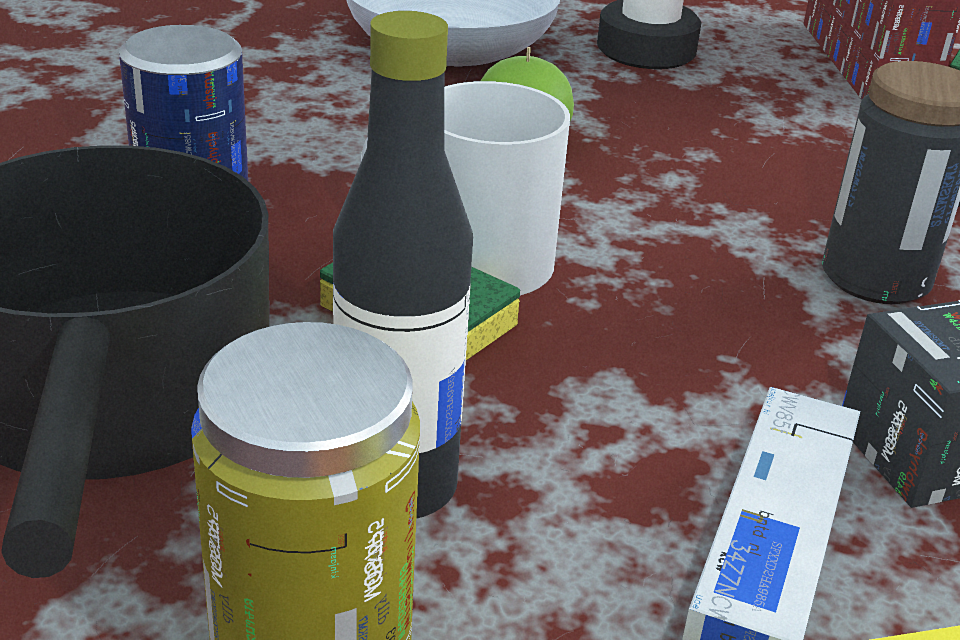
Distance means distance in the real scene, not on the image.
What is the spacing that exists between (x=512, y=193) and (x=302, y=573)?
338mm

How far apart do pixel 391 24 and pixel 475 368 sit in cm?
25.5

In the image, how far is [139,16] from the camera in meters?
1.103

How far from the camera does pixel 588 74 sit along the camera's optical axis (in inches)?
41.47

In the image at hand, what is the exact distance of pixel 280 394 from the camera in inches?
16.60

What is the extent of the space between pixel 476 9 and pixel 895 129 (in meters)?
0.511

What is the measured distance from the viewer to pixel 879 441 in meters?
0.631

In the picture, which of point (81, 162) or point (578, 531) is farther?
point (81, 162)

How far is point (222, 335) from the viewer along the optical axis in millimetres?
592

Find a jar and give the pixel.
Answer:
(307, 486)

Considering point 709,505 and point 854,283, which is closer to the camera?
point 709,505

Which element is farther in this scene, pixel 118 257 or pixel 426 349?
pixel 118 257

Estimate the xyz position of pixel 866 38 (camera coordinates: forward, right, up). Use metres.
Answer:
(1.032, 0.320, 0.233)

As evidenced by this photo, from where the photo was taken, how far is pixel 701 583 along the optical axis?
511 mm

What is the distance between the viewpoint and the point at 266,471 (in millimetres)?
407

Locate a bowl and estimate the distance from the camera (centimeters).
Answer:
(473, 13), 112.7 centimeters

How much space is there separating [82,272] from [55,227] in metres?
0.033

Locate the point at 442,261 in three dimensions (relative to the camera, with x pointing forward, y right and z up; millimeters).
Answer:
(514, -15, 24)

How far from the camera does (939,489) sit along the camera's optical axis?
61.2 cm
